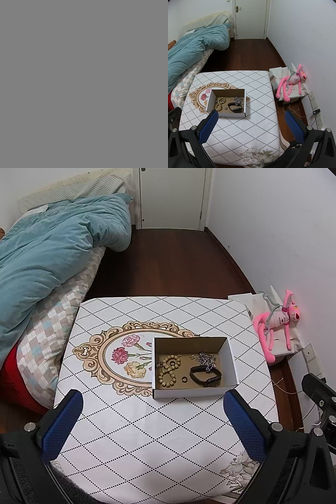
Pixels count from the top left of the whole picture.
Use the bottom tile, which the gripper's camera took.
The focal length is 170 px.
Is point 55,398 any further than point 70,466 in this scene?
Yes

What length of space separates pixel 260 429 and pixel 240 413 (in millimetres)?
19

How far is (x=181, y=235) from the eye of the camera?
1890 millimetres

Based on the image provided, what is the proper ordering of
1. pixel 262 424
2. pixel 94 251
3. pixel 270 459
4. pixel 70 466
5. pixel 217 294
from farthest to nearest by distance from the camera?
pixel 217 294 > pixel 94 251 > pixel 70 466 > pixel 262 424 > pixel 270 459

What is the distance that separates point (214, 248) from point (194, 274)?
0.691 meters

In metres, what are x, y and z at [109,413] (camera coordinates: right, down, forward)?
(-0.127, 0.171, 0.337)

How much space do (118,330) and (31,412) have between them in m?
0.758

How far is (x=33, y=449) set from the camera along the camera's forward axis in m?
0.042

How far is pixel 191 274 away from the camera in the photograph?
4.569 feet

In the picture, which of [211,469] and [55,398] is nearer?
[211,469]

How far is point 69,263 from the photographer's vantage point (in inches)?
18.84

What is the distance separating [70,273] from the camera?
1.699ft

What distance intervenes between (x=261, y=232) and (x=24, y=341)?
1467 millimetres

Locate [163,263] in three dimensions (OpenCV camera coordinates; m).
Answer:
(-0.028, -0.664, 1.465)

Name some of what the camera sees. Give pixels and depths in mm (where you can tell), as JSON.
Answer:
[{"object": "table", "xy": [150, 443], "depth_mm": 307}, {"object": "bead bracelet", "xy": [167, 370]}]

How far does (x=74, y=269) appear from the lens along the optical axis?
0.530 meters

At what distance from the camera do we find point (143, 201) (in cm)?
162.5

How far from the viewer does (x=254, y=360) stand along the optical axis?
0.442m
